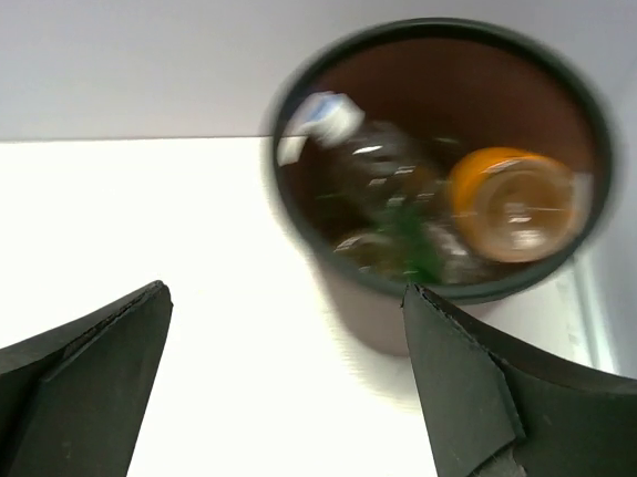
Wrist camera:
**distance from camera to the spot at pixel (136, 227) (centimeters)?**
Roughly 53.6 centimeters

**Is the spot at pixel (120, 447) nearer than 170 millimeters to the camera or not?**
Yes

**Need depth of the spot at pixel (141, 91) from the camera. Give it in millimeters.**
Roughly 521 millimeters

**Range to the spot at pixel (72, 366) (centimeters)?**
Roughly 8.4 centimeters

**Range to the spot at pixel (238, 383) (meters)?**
Roughly 0.441 meters

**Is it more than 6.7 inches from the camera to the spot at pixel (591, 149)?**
Yes

